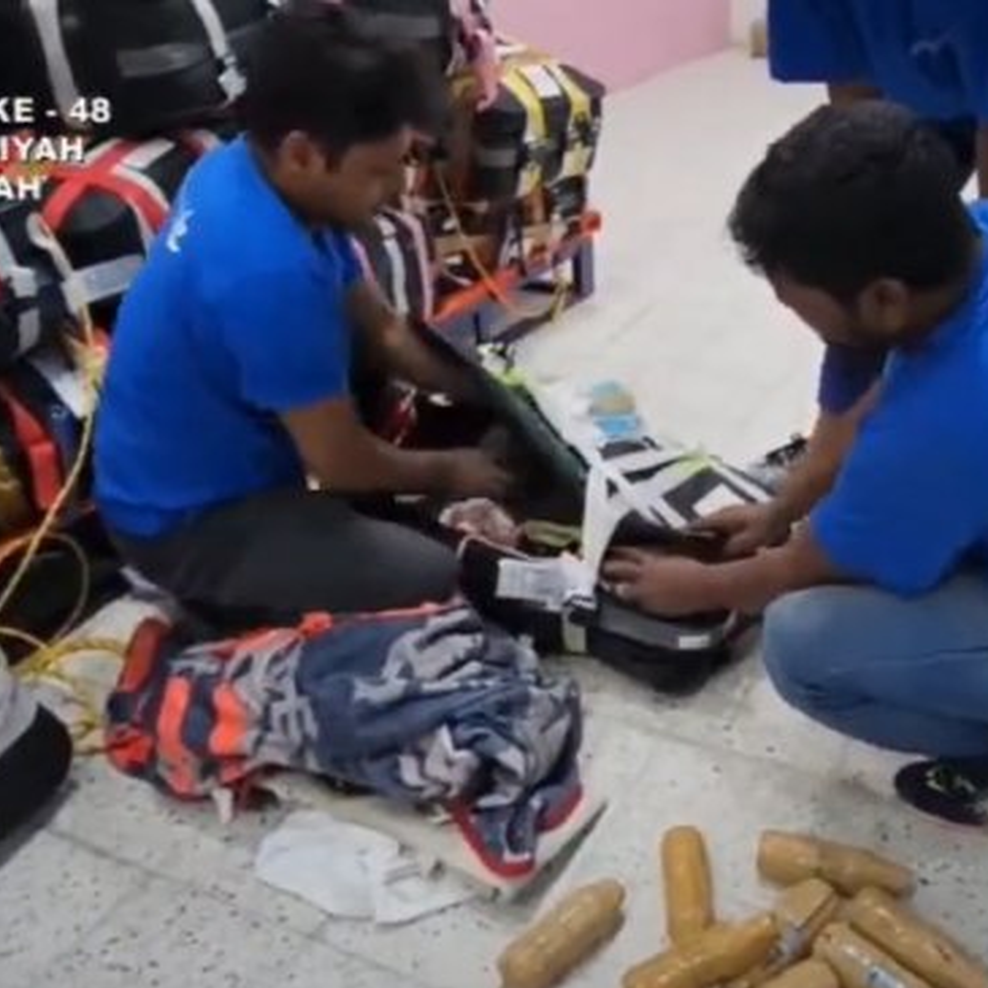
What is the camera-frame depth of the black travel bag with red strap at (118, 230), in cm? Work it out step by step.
Edge pixels: (187, 132), (72, 312)
Actual span parallel to the image plane ≈ 31.2 cm
Span in pixels = √((187 - 72)² + (312 - 132)²) = 214 px
Focal length ≈ 1210 px
Distance from the camera = focal length · actual span / span in pixels = 1210 · 31.2 / 214 = 176.4 cm
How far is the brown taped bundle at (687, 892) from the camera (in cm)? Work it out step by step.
Edge pixels: (682, 825), (692, 939)
Actual span parallel to the image plane ≈ 13.1 cm
Span in pixels = √((692 - 682)² + (939 - 825)²) = 114 px
Distance from the camera = focal length · actual span / span in pixels = 1210 · 13.1 / 114 = 139.0 cm
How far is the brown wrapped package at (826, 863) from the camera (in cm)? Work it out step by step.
Edge pixels: (756, 855), (913, 874)
Actual span parallel to the image plane ≈ 18.4 cm
Span in pixels = √((913 - 756)² + (874 - 855)²) = 158 px
Distance from the camera = focal length · actual span / span in pixels = 1210 · 18.4 / 158 = 140.9 cm
